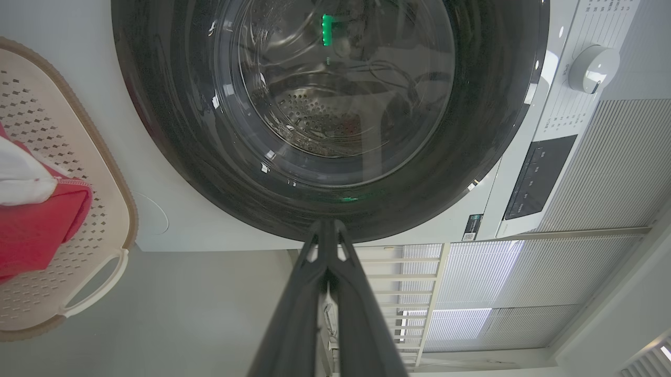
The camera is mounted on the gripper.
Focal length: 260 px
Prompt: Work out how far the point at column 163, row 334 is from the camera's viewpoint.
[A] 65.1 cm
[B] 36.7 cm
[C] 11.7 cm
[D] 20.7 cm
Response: A

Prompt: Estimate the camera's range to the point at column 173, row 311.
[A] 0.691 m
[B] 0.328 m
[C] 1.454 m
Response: A

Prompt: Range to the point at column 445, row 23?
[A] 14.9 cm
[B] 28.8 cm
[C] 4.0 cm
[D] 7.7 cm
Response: B

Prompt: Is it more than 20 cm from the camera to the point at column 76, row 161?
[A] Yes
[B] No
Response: A

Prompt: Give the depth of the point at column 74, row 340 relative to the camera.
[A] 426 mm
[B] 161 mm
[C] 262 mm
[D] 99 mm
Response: A

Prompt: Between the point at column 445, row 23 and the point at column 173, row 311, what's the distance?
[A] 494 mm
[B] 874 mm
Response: B

